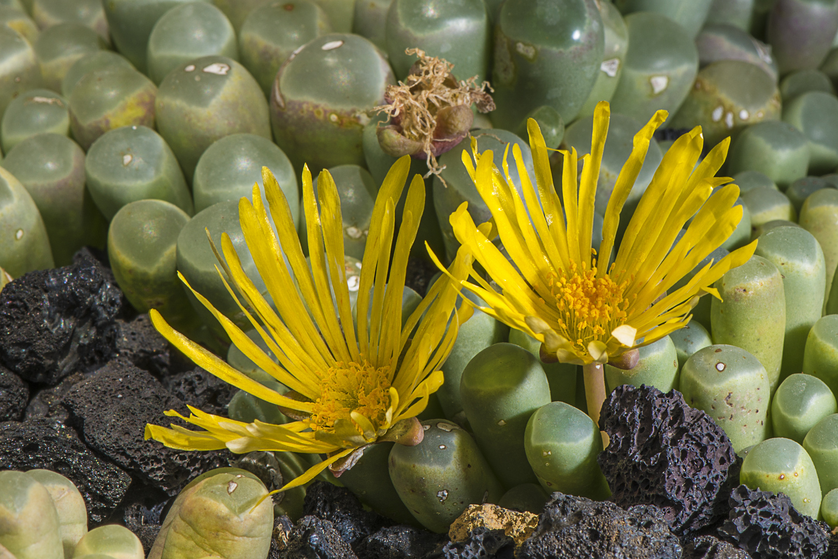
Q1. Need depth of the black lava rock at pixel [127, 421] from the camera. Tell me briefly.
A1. Its depth is about 0.154 m.

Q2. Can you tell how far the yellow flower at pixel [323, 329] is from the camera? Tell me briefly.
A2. That's 0.152 m.

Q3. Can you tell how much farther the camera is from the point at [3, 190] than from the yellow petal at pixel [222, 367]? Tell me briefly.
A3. Close to 0.029 m.

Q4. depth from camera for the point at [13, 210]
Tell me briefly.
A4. It's roughly 0.176 m from the lens.

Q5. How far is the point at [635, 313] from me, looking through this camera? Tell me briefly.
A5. Close to 0.144 m.

